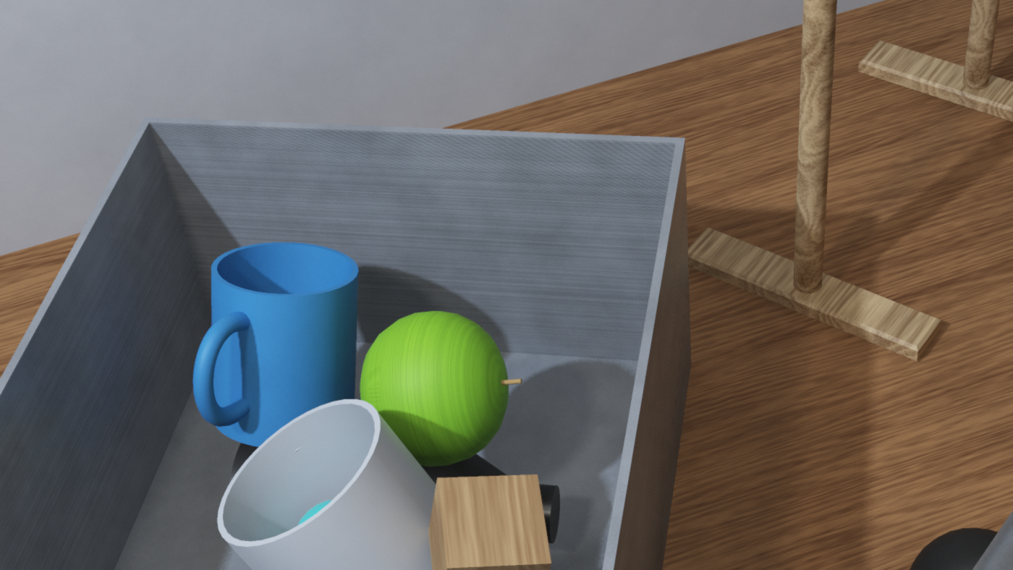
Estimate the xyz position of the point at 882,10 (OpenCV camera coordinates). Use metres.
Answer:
(0.278, -0.203, 1.174)

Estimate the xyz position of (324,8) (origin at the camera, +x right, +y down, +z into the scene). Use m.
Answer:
(-0.118, -0.180, 1.030)

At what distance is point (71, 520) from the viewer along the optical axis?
813mm

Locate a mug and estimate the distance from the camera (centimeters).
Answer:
(313,476), 77.2 centimeters

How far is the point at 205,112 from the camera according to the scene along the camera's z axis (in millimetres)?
1051

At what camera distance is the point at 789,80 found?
1.124 meters

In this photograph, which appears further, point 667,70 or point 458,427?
point 667,70

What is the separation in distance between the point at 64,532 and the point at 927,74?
649 millimetres

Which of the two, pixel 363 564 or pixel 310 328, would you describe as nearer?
pixel 363 564

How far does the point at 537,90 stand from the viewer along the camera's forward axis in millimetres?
1131

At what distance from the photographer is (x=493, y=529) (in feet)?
2.199

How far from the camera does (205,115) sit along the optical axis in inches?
41.45

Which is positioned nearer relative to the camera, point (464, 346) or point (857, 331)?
point (464, 346)

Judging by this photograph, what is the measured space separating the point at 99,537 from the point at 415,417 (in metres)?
0.202

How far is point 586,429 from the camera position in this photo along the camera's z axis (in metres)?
0.905

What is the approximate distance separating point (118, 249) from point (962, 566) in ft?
1.507

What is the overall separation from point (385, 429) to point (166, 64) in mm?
401

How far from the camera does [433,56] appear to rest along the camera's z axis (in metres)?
1.082
